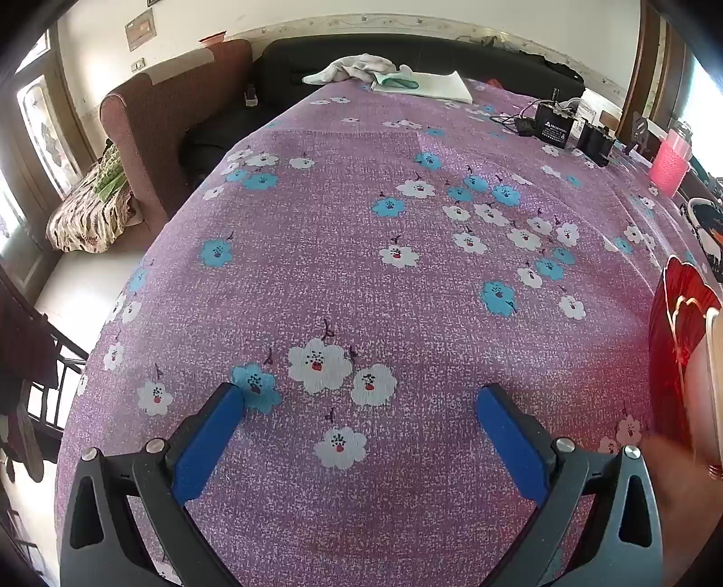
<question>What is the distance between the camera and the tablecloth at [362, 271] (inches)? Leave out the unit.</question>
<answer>5.9</answer>
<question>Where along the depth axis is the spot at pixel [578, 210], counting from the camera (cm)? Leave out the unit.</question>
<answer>19.1</answer>
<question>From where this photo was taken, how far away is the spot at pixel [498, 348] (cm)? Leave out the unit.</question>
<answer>12.5</answer>
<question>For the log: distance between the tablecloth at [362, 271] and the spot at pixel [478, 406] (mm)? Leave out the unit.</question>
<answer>91</answer>
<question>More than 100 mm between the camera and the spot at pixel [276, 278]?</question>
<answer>yep</answer>
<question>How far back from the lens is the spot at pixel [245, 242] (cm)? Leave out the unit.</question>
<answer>15.8</answer>
